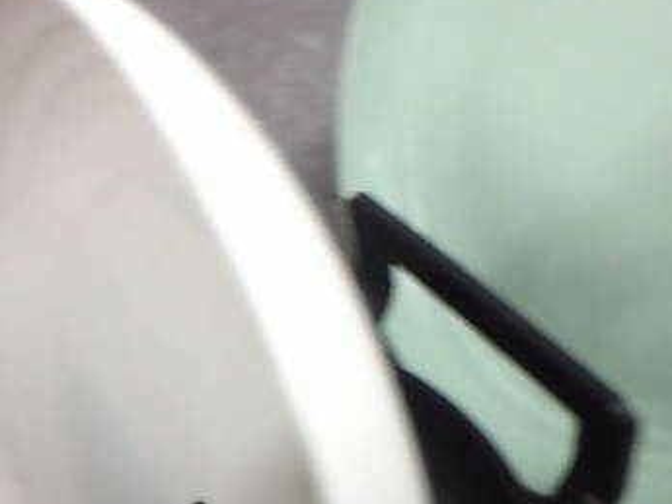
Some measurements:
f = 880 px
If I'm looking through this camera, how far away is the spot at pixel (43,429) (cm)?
From the lens, the spot at pixel (43,429) is about 24.7 cm away.
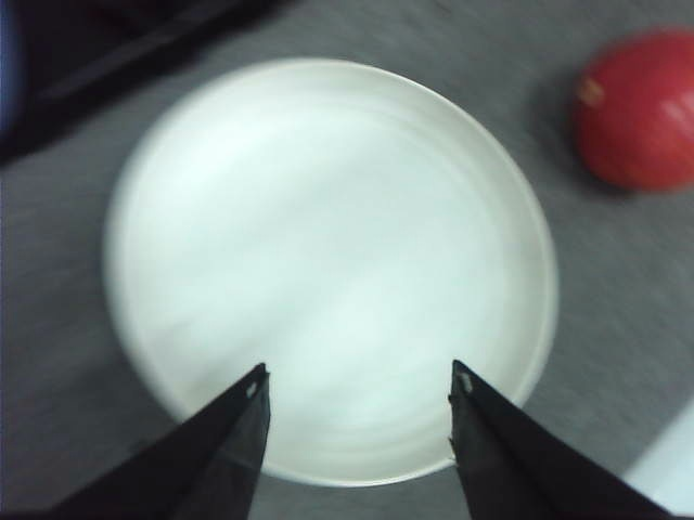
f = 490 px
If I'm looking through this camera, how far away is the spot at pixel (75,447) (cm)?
From the lens, the spot at pixel (75,447) is about 21.8 cm away.
